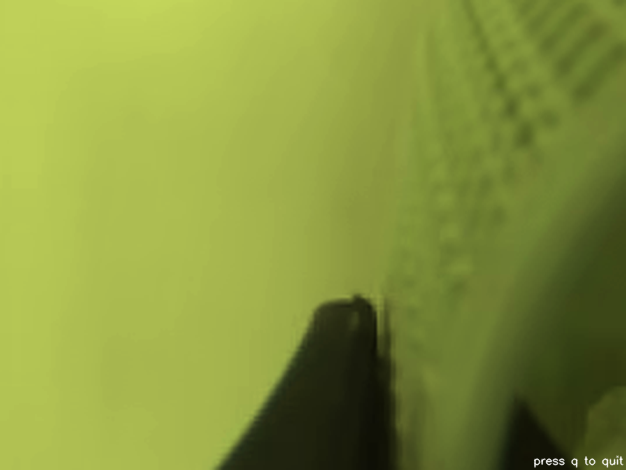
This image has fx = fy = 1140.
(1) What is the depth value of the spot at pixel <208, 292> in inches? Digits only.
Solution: 7.9
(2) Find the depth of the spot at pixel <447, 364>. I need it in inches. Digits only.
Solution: 4.1
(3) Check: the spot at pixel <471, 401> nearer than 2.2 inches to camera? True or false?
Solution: False
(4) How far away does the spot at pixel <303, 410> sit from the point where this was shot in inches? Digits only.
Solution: 3.8
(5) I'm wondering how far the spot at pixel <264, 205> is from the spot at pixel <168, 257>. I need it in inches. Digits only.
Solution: 0.7
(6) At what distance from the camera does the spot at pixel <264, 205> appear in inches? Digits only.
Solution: 7.7
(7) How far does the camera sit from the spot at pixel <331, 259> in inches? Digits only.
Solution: 7.8
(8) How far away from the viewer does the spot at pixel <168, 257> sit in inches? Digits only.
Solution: 7.9
